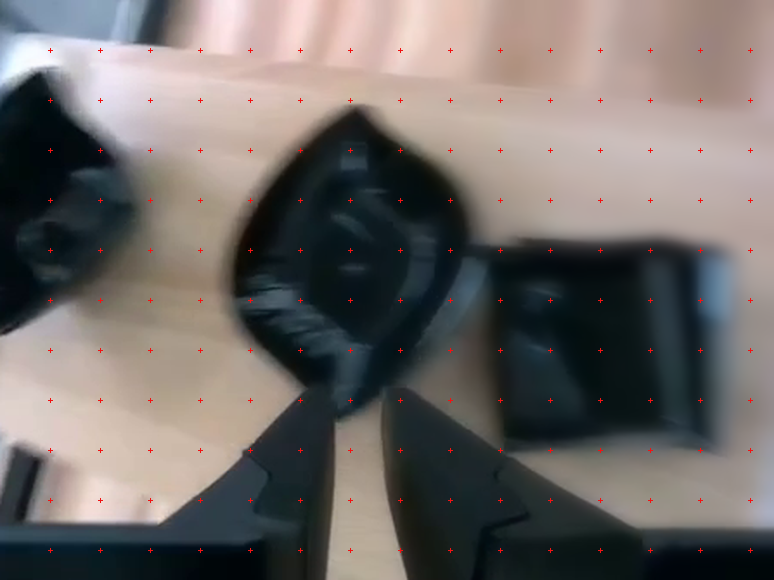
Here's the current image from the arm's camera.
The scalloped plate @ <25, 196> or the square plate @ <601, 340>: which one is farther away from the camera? The scalloped plate.
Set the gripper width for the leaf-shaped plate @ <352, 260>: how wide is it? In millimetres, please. 87 mm.
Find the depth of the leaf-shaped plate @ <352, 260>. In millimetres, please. 216 mm.
